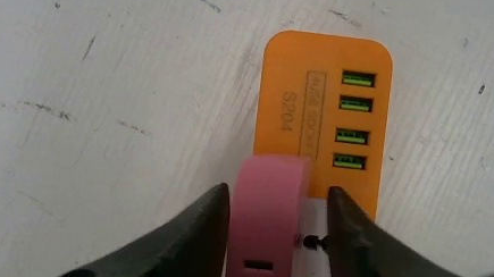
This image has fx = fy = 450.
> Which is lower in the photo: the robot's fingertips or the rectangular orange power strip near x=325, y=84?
The robot's fingertips
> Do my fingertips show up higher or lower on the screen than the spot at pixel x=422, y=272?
Higher
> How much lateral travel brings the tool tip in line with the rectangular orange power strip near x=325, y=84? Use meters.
0.017 m right
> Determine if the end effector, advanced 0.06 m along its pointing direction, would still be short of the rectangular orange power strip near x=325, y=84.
No
